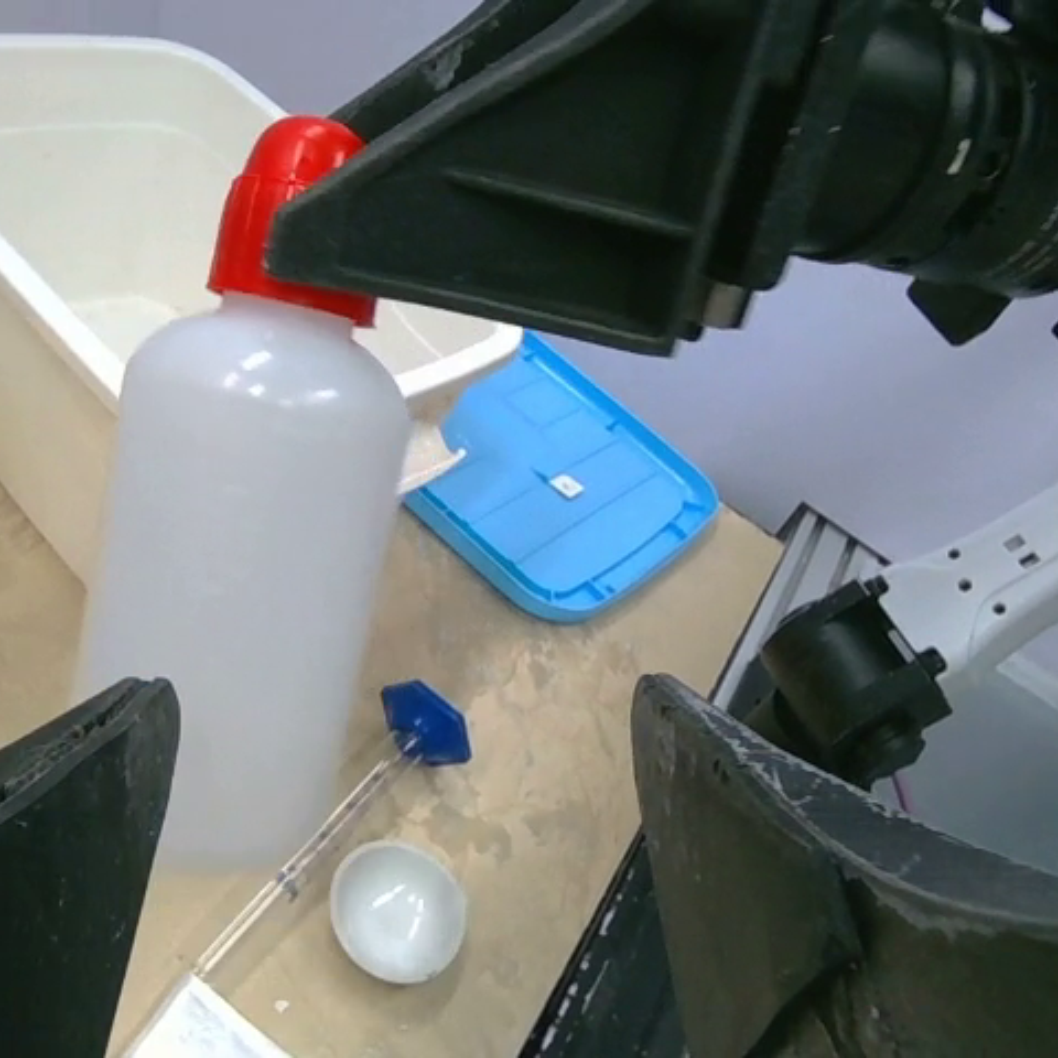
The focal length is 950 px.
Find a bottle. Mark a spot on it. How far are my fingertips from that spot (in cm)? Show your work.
Where the fingertips would meet: at (402, 692), depth ≈ 14.8 cm
Bottle: at (263, 417), depth ≈ 17.4 cm
Ahead = object depth − fingertip depth = 17.4 − 14.8 = 2.6 cm
Right of the fingertips ≈ -2.7 cm
Down from the fingertips ≈ -4.6 cm
Straight-line distance = √(ahead² + right² + down²) = √(2.6² + (-2.7)² + (-4.6)²) = 5.9 cm
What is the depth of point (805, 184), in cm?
18.4
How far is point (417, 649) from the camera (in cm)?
56.3
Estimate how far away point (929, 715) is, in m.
0.47
